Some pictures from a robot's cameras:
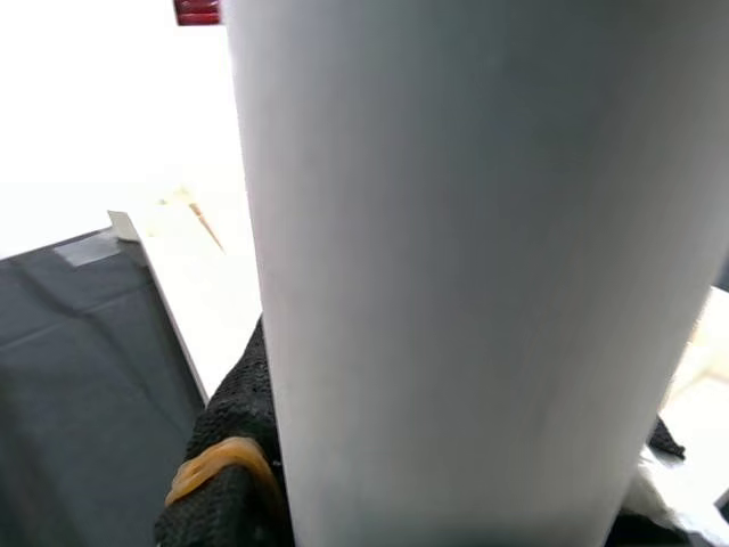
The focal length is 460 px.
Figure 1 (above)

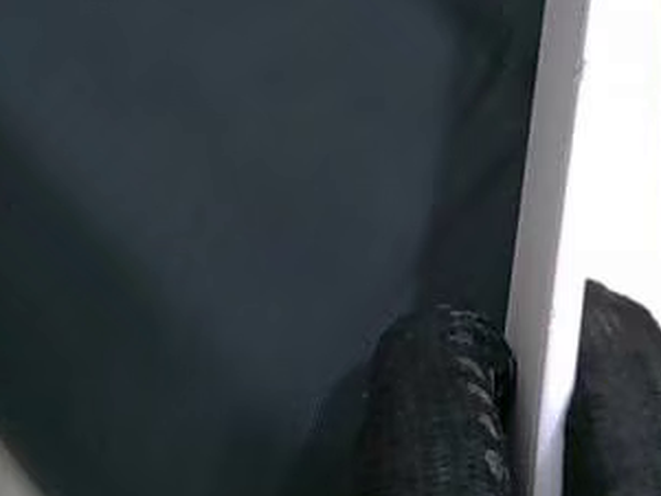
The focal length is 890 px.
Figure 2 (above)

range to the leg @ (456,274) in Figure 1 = 43 millimetres.
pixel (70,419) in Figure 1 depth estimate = 256 millimetres.
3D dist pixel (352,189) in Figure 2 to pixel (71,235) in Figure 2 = 35 millimetres.
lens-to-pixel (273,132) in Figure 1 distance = 46 millimetres.
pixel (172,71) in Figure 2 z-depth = 118 millimetres.
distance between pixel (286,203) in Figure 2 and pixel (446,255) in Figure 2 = 21 millimetres.
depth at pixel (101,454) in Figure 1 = 238 millimetres.
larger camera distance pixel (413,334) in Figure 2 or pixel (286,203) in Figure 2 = Pixel (286,203) in Figure 2.
